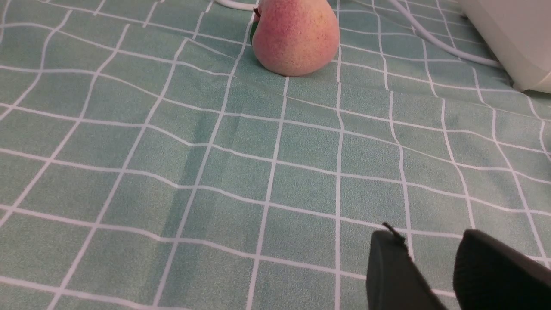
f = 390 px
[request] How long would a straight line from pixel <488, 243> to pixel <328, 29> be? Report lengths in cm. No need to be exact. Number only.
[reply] 24
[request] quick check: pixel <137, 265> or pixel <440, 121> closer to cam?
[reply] pixel <137, 265>
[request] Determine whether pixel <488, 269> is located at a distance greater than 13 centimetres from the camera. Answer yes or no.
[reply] No.
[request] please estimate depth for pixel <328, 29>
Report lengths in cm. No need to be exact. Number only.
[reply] 31
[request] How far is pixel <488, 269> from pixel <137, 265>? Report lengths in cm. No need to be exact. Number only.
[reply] 16
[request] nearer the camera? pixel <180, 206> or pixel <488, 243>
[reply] pixel <488, 243>
